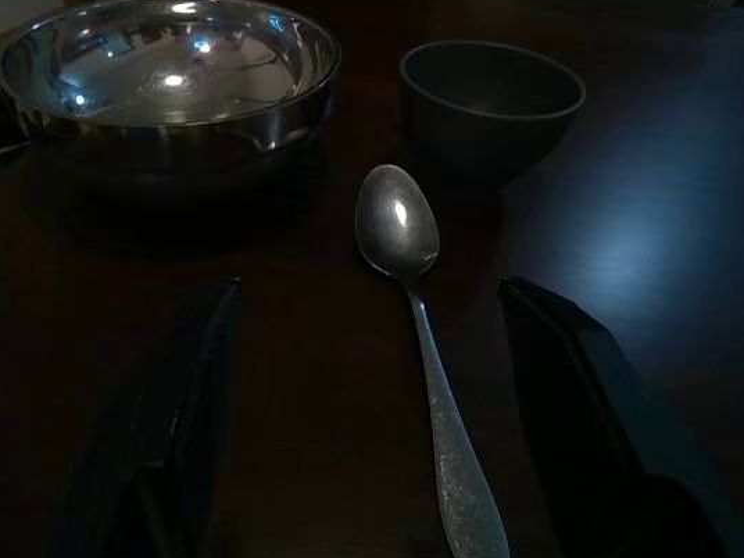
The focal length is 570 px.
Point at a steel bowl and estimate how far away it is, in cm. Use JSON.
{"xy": [156, 96], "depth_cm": 32.5}
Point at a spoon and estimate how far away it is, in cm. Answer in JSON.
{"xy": [396, 229], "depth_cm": 25.0}
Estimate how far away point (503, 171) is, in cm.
28.0
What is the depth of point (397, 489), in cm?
17.6
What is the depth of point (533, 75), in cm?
30.7
